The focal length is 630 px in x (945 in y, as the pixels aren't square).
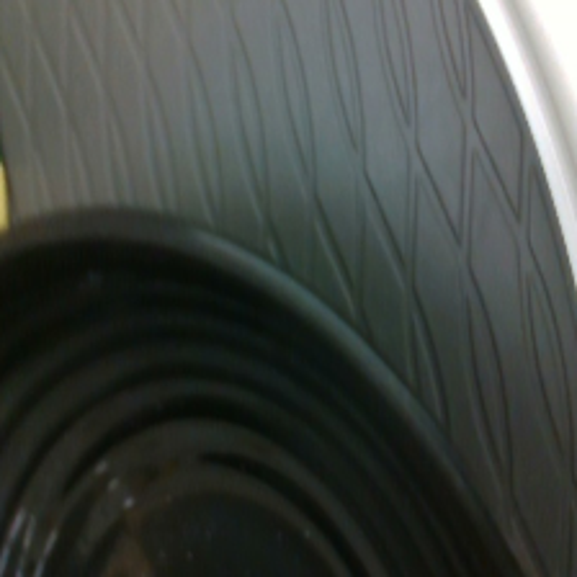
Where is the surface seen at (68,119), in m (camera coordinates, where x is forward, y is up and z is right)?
(0.136, 0.024, -0.049)

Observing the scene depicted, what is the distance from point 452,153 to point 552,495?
0.141 ft

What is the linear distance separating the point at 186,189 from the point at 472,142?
5.6 cm

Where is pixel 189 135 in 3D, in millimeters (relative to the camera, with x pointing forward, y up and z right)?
(128, 21, -22)

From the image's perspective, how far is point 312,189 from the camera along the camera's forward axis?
0.121 metres

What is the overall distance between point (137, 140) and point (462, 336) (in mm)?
70

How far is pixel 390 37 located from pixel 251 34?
2.7 cm

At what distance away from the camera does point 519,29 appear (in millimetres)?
108

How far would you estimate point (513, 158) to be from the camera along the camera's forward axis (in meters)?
0.110

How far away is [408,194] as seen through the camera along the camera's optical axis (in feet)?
0.378

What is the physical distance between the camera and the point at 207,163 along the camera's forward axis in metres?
0.127

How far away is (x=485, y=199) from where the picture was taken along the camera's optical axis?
0.111 meters

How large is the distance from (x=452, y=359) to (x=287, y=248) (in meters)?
0.034

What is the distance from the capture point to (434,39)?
0.370 ft

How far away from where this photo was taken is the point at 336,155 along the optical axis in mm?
119

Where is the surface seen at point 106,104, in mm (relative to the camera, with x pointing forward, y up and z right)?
(133, 26, -40)

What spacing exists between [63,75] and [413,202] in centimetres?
7.7

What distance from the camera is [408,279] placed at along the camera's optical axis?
11.6 cm
